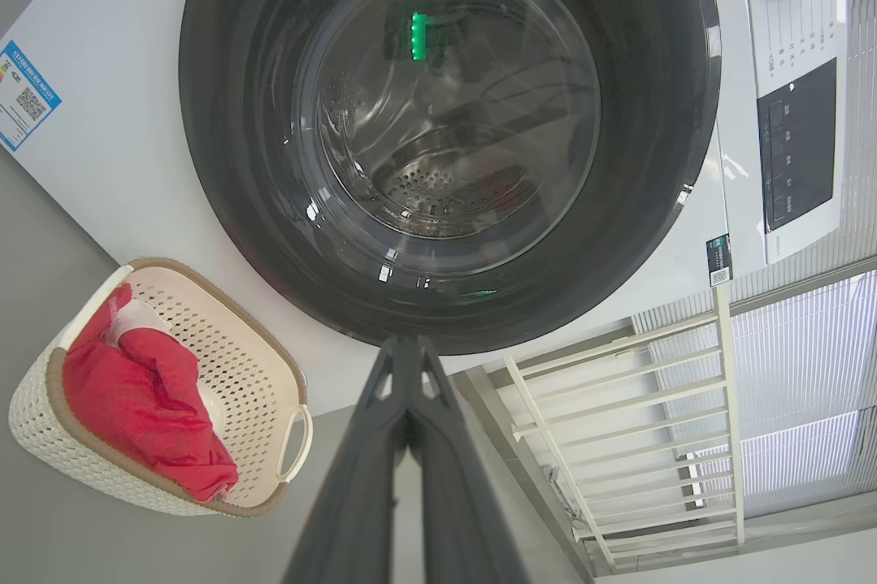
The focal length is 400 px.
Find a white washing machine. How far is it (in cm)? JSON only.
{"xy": [473, 172], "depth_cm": 46.1}
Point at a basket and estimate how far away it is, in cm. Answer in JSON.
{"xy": [253, 382], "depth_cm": 59.0}
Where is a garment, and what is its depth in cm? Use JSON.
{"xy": [130, 382], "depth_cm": 43.8}
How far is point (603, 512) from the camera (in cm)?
234.3
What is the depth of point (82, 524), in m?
0.40
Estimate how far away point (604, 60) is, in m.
0.35
